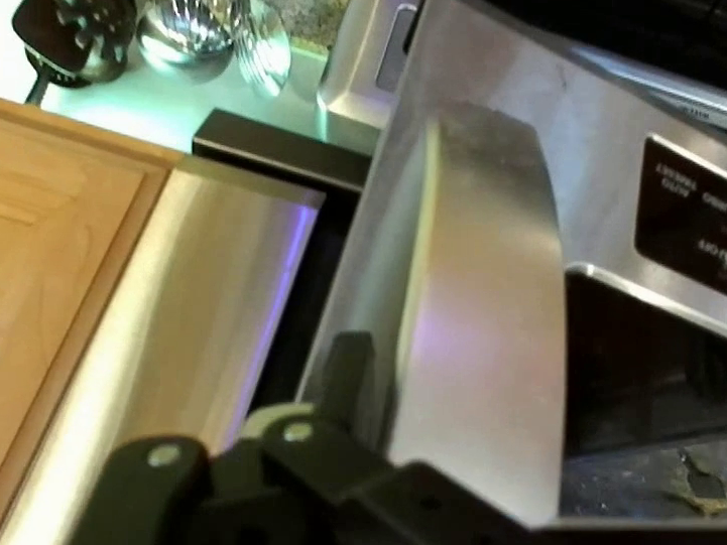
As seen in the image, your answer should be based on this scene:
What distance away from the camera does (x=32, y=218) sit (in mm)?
437

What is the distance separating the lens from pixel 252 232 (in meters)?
0.359

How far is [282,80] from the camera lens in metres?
0.765

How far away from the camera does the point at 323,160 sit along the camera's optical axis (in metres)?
0.399

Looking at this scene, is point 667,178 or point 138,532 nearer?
point 138,532

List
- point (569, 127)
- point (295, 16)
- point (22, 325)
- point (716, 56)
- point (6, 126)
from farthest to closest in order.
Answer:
point (295, 16), point (716, 56), point (6, 126), point (22, 325), point (569, 127)

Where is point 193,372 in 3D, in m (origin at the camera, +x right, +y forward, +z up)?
(-0.072, 0.324, -0.043)

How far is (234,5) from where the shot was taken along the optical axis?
76.9cm

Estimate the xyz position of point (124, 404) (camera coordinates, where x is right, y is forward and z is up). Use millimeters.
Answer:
(-98, 317, -55)

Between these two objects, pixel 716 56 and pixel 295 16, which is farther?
pixel 295 16

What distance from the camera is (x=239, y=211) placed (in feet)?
1.197

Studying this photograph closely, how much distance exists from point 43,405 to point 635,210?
0.300 metres

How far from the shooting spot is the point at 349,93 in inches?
29.61

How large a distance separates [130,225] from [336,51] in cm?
40.4

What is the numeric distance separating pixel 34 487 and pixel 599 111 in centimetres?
26.0

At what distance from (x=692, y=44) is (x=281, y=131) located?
0.659 meters

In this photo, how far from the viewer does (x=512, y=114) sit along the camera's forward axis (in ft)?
0.788

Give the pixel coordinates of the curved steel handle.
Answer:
[485, 316]
